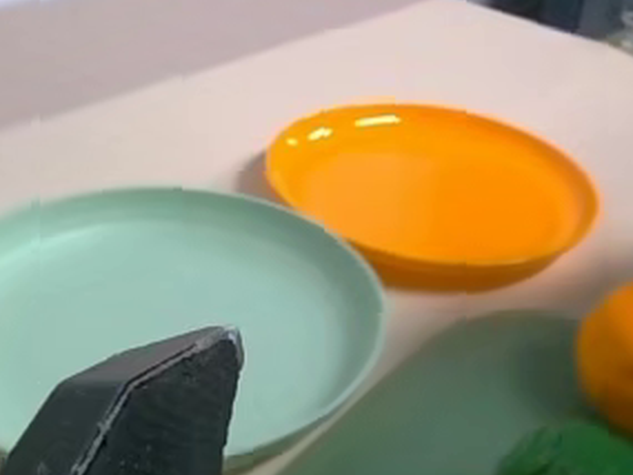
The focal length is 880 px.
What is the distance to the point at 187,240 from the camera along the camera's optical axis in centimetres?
44.9

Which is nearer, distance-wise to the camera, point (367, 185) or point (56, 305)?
point (56, 305)

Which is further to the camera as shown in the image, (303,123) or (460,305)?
(303,123)

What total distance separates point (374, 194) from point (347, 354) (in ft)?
0.504

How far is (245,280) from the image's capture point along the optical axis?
1.400 ft

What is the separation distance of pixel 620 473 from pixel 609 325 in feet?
0.310

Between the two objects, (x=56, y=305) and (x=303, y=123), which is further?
(x=303, y=123)

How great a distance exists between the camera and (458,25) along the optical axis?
32.54 inches

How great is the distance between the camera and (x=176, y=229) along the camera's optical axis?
18.01 inches

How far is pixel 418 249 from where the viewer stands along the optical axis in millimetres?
464

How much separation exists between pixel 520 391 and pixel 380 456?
7.5 centimetres

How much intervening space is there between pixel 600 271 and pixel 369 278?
14.3 centimetres

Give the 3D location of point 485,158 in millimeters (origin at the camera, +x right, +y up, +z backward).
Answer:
(111, 52, -564)

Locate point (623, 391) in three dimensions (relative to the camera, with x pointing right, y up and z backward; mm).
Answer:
(122, -62, -332)

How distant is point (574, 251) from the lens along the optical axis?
1.578 feet

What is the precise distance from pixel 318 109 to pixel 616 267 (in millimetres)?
246

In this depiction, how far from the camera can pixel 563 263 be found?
18.44 inches

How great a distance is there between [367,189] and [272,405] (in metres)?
0.195

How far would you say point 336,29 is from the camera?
2.568 feet

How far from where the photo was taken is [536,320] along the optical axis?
1.367 ft

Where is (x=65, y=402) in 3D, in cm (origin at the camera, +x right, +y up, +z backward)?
(-2.1, -1.4, -7.7)
